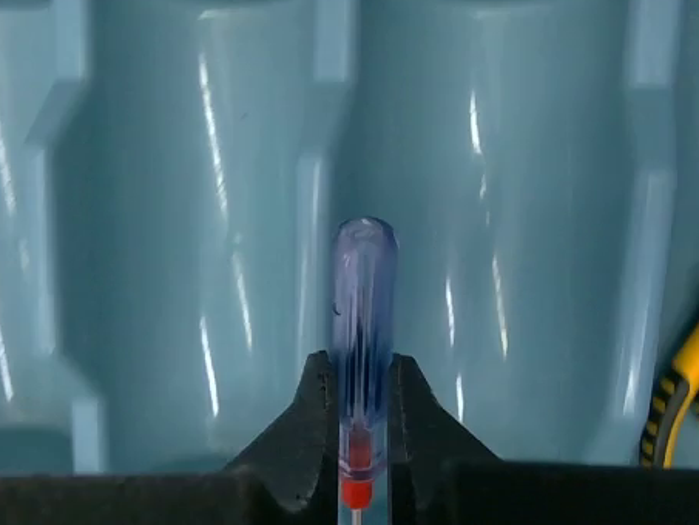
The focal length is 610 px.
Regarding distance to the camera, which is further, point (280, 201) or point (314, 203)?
point (280, 201)

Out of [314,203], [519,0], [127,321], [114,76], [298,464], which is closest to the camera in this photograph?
[298,464]

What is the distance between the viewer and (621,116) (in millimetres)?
229

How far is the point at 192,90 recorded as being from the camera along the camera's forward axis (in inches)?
12.05

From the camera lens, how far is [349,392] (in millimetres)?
137

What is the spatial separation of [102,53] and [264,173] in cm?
8.9

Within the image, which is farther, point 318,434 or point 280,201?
point 280,201

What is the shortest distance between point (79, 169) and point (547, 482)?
0.904 feet

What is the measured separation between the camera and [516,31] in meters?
0.263

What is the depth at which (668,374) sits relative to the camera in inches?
10.12

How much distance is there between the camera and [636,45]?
22.5cm

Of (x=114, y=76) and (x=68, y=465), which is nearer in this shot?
(x=114, y=76)

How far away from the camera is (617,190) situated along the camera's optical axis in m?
0.226

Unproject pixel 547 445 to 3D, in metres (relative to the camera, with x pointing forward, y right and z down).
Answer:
(0.283, 0.094, 0.087)

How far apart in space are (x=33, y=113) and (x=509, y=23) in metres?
0.250

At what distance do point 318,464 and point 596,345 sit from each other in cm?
18.4

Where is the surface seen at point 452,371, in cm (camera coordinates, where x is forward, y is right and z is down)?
(28.8, 5.0, 5.2)

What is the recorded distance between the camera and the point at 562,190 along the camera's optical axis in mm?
266

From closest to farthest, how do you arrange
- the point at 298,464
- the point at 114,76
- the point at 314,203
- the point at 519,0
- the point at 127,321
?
the point at 298,464 → the point at 314,203 → the point at 519,0 → the point at 114,76 → the point at 127,321

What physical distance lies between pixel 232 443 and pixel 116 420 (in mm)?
63

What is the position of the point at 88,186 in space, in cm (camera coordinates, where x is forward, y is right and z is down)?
(27.6, -11.7, -3.4)

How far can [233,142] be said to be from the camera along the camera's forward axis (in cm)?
30.6

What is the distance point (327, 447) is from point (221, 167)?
0.762 feet
